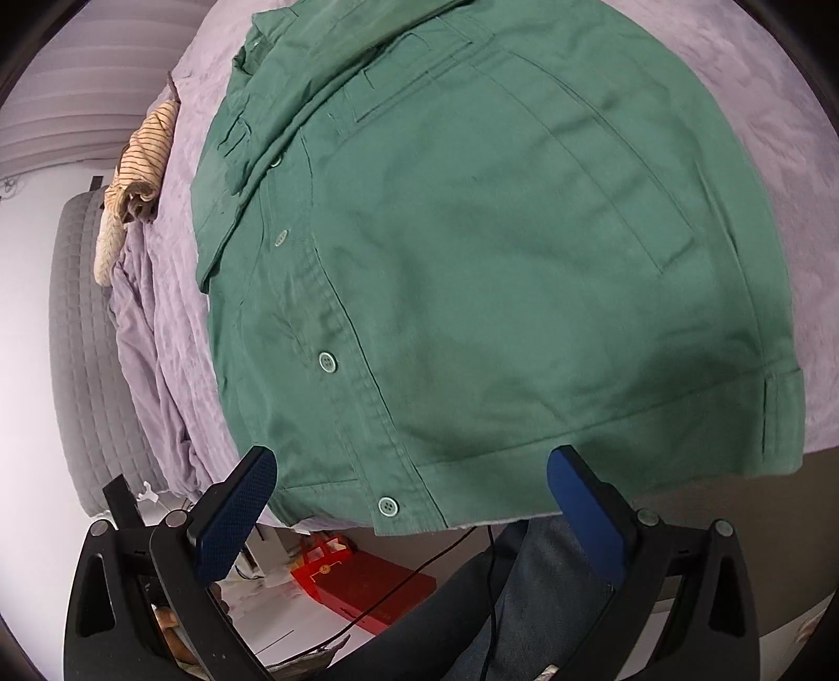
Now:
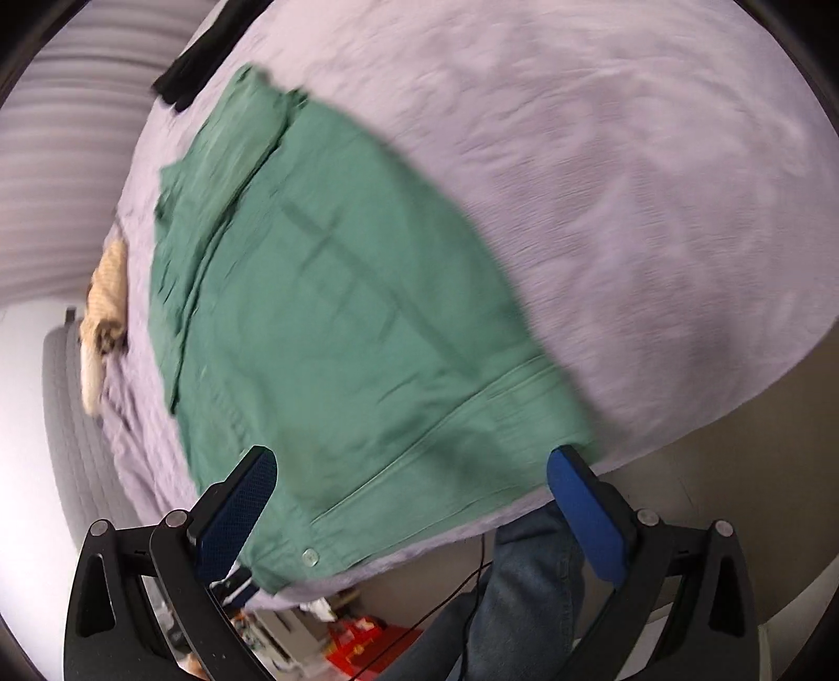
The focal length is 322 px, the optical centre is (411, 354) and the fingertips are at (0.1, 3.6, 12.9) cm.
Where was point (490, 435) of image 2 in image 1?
[753, 417]
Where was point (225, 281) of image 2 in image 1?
[349, 127]
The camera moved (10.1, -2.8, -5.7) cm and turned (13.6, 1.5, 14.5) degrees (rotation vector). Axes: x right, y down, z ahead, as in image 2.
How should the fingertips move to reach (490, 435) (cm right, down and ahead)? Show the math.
In image 1: (753, 417)
Lens distortion: too large to triangulate
Depth by eye ≈ 13.1 cm
Right of the camera ≈ 3.4 cm
Down from the camera ≈ 3.4 cm
From the fingertips = (right, down, depth) - fingertips = (3.4, 3.4, 13.1) - (0.1, 3.6, 12.9) = (3.3, -0.2, 0.2) cm
Is that point where the fingertips would close? maybe
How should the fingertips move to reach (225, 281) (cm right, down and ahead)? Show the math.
In image 1: (349, 127)
Lens distortion: too large to triangulate
Depth by eye ≈ 26.5 cm
Right of the camera ≈ -17.8 cm
Down from the camera ≈ -7.0 cm
From the fingertips = (right, down, depth) - fingertips = (-17.8, -7.0, 26.5) - (0.1, 3.6, 12.9) = (-17.9, -10.6, 13.6) cm
Is that point where the fingertips would close? no
